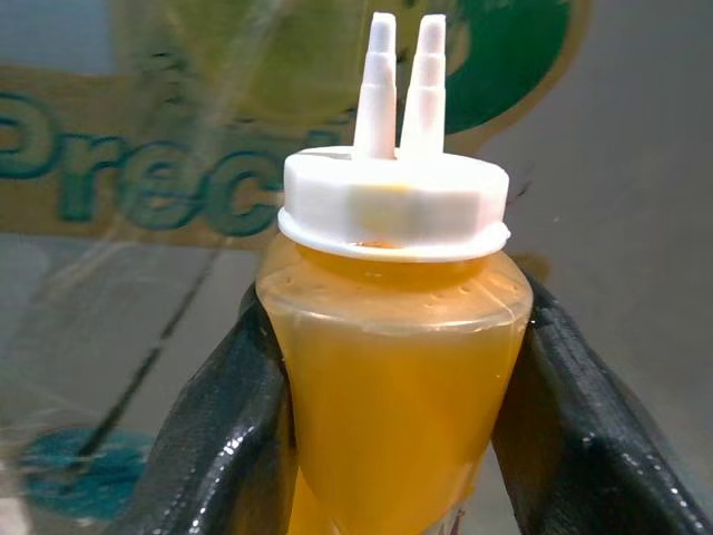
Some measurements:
If I'm looking through this camera, how far away is the point at (x=462, y=346)?
1. 6.0 centimeters 2. 2.9 centimeters
-> 1
How far away does the point at (x=437, y=454) sit from the point where this was shot?
1. 11.3 centimeters 2. 6.8 centimeters 3. 4.1 centimeters
-> 2
Who is nearer to the camera, the point at (x=150, y=234) or the point at (x=329, y=309)?
1. the point at (x=150, y=234) 2. the point at (x=329, y=309)
-> 2
From the camera, how far is the point at (x=349, y=310)?
1. 3.2 centimeters 2. 6.0 centimeters
-> 2
How far back from the lens is the point at (x=414, y=100)?
1. 6.5 centimeters 2. 3.3 centimeters 3. 12.8 centimeters 4. 1.7 centimeters
-> 1
What's the depth of the point at (x=464, y=379) in this frame?
1. 6.3 centimeters 2. 3.1 centimeters 3. 12.8 centimeters
-> 1
